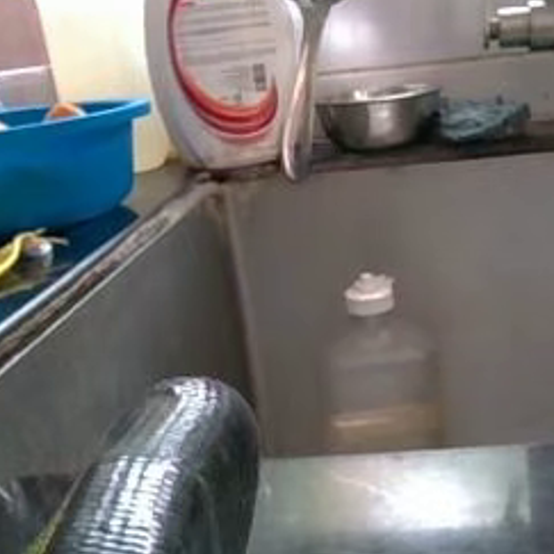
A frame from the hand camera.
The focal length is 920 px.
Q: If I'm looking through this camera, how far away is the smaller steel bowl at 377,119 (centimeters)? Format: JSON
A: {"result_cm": 57.9}
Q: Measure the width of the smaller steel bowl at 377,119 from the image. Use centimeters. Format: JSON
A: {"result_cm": 3.7}
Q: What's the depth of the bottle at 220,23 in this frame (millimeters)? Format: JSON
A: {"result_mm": 561}
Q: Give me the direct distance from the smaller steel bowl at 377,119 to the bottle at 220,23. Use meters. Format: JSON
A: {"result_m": 0.112}
